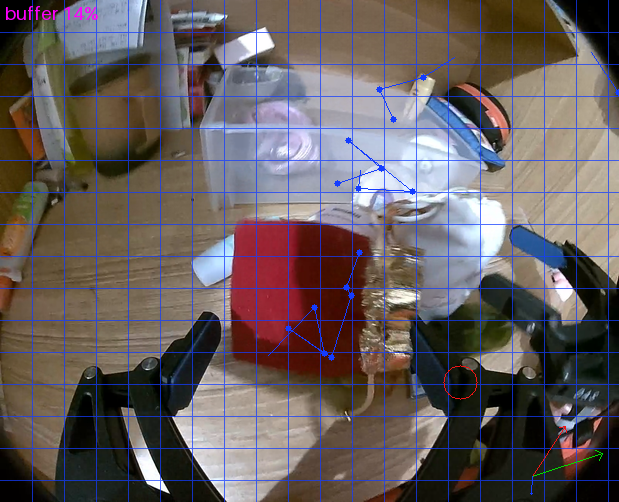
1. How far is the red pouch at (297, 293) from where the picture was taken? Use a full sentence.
From where the picture was taken, the red pouch at (297, 293) is about 10.4 cm away.
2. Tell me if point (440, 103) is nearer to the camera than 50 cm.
yes
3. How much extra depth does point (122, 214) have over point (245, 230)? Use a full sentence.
The depth gap between point (245, 230) and the farther point (122, 214) is 4.4 cm.
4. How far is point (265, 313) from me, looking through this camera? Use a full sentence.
Along the camera's viewing axis, point (265, 313) is 10.7 cm out.
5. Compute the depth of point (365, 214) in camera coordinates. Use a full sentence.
Point (365, 214) lies at roughly 10.8 cm from the camera.
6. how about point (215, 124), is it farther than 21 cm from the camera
no
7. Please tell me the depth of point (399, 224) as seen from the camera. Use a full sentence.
The distance between the lens and point (399, 224) is 10.5 cm.
